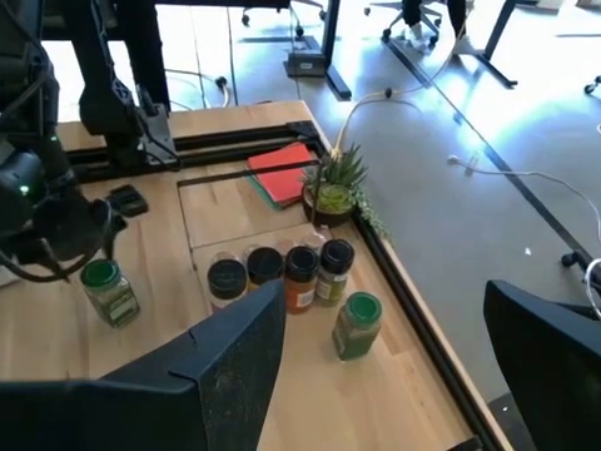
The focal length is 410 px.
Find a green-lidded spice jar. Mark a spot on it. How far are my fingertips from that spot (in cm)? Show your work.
Where the fingertips would meet: pixel (389, 296), depth ≈ 10.9 cm
Green-lidded spice jar: pixel (357, 330), depth ≈ 48.4 cm
Ahead = object depth - fingertip depth = 48.4 - 10.9 = 37.5 cm
Right of the fingertips ≈ -0.2 cm
Down from the fingertips ≈ 10.4 cm
Distance = √(ahead² + right² + down²) = √(37.5² + (-0.2)² + 10.4²) = 38.9 cm
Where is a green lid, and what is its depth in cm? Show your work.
Pixel: (362, 302)
Opposite edges: (347, 308), (381, 308)
Size in pixels = 381 - 347 = 34 px
Actual size ≈ 4.0 cm
Distance from the camera = focal length × actual size / size in pixels = 410 × 4.0 / 34 = 48.2 cm
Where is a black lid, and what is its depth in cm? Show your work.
Pixel: (226, 276)
Opposite edges: (208, 279), (246, 279)
Size in pixels = 246 - 208 = 38 px
Actual size ≈ 4.2 cm
Distance from the camera = focal length × actual size / size in pixels = 410 × 4.2 / 38 = 45.3 cm
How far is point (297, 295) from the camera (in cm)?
54.0
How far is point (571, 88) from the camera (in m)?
3.133
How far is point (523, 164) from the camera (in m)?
2.384
